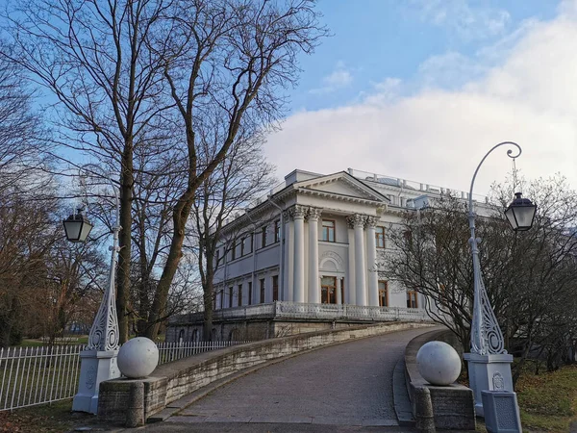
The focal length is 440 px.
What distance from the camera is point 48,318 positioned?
22.0m

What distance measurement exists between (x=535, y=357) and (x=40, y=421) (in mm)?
19043

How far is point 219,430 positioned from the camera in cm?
718

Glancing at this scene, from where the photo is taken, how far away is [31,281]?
2116 cm

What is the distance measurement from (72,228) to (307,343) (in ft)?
37.0

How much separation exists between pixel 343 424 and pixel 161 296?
24.2 feet

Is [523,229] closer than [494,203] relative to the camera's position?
Yes

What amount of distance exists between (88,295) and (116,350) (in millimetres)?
20022

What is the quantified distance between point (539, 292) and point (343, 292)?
22.9 m

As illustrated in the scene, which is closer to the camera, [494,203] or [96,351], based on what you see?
[96,351]

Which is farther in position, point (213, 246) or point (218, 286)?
point (218, 286)

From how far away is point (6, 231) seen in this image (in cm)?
1802

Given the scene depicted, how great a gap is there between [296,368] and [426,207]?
6747 mm

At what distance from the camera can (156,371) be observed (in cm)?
899

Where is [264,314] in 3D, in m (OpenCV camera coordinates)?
(-1.43, 5.91, 26.81)

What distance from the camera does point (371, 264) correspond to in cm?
3462

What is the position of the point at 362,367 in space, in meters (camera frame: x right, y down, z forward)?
(2.31, 4.72, 13.91)

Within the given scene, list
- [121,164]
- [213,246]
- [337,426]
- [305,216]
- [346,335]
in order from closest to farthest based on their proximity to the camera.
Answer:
[337,426]
[121,164]
[346,335]
[213,246]
[305,216]

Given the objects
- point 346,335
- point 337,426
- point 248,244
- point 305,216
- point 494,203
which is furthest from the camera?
point 248,244

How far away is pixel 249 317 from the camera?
28.2 m

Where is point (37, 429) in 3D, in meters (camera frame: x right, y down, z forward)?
(-4.14, 3.50, 7.29)

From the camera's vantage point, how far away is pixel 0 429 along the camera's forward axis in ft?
22.7

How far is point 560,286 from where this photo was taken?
1262 cm
